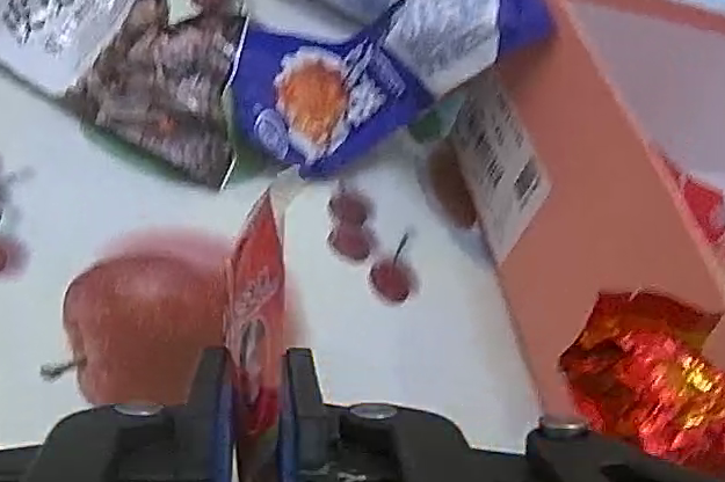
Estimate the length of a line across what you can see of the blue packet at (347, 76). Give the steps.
Actual span ≈ 15.7 cm
Endpoints: (235, 121), (541, 1)
Apparent span = √((541 - 235)² + (121 - 1)²) = 329 px
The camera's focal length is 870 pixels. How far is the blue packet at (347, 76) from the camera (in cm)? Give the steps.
Distance from the camera = focal length · actual span / apparent span = 870 · 15.7 / 329 = 41.5 cm
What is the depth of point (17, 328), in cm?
31.6
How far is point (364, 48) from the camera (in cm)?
46.1
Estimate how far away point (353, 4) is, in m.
0.492
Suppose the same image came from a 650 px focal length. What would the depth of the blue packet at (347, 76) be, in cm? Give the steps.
Distance from the camera = focal length · actual span / apparent span = 650 · 15.7 / 329 = 31.0 cm
